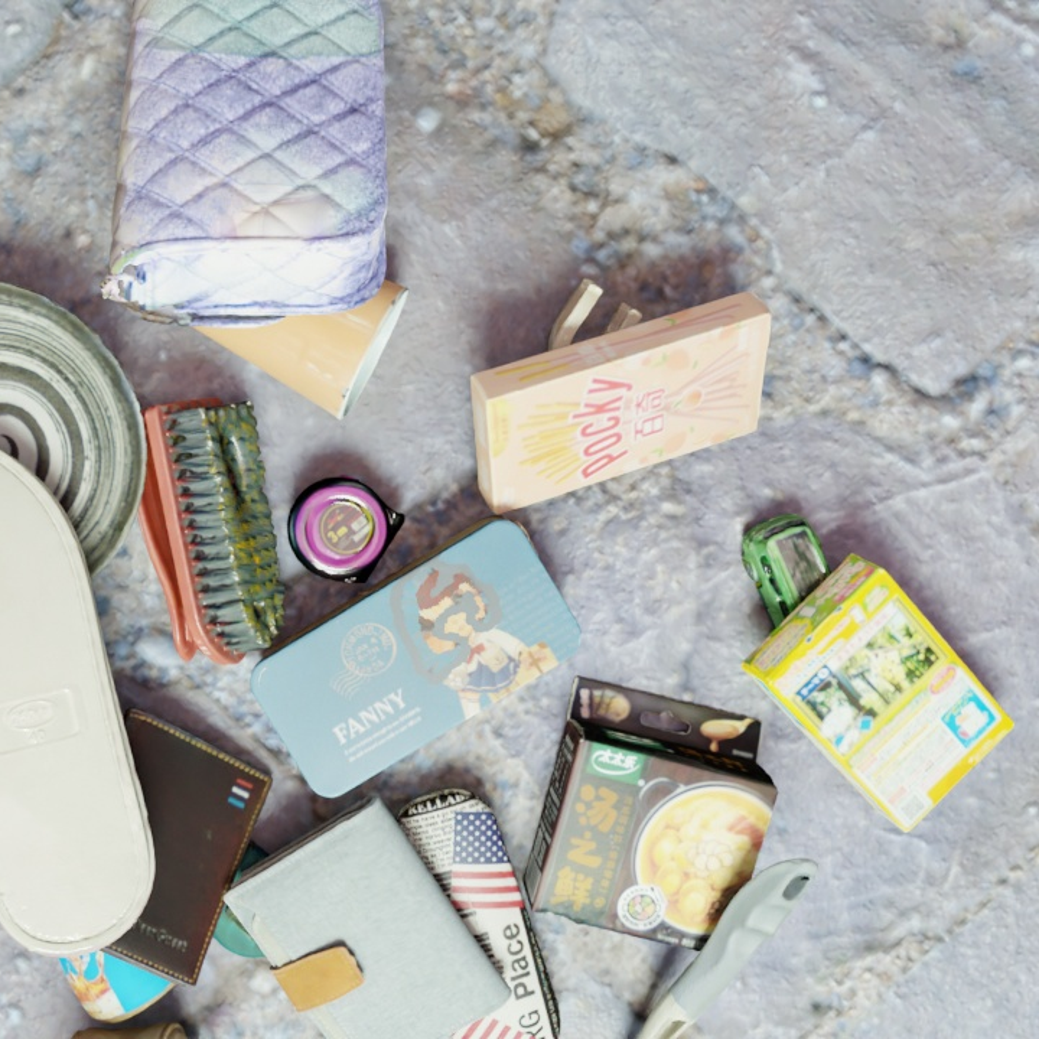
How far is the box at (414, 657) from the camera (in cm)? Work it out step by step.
Opposite edges: (280, 738), (549, 576)
Actual size ≈ 17.2 cm
Apparent size = √((549 - 280)² + (738 - 576)²) = 314 px
Focal length ≈ 1320 px
Depth = focal length · actual size / apparent size = 1320 · 17.2 / 314 = 72.3 cm
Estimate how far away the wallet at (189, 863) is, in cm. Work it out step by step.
Opposite edges: (198, 738), (115, 956)
Actual size ≈ 12.5 cm
Apparent size = √((198 - 115)² + (956 - 738)²) = 233 px
Depth = focal length · actual size / apparent size = 1320 · 12.5 / 233 = 70.8 cm
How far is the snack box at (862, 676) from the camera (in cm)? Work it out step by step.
Opposite edges: (797, 606), (965, 774)
Actual size ≈ 13.0 cm
Apparent size = √((965 - 797)² + (774 - 606)²) = 238 px
Depth = focal length · actual size / apparent size = 1320 · 13.0 / 238 = 72.1 cm
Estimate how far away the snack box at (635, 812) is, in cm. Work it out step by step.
Opposite edges: (682, 700), (623, 933)
Actual size ≈ 13.4 cm
Apparent size = √((682 - 623)² + (933 - 700)²) = 240 px
Depth = focal length · actual size / apparent size = 1320 · 13.4 / 240 = 73.7 cm
